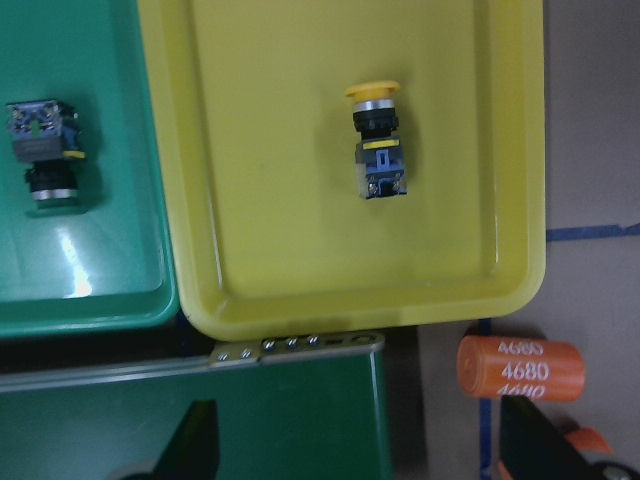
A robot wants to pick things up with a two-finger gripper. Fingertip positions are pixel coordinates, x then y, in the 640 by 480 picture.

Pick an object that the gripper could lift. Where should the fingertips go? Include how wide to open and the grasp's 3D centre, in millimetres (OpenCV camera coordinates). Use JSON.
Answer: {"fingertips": [[339, 146], [409, 138]], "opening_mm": 50, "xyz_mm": [37, -70, 330]}

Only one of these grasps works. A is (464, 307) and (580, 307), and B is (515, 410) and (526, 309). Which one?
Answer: B

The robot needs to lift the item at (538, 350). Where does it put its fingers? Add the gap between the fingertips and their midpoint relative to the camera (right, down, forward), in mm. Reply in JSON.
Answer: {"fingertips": [[510, 395], [518, 321]], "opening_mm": 61, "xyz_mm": [150, 93, 362]}

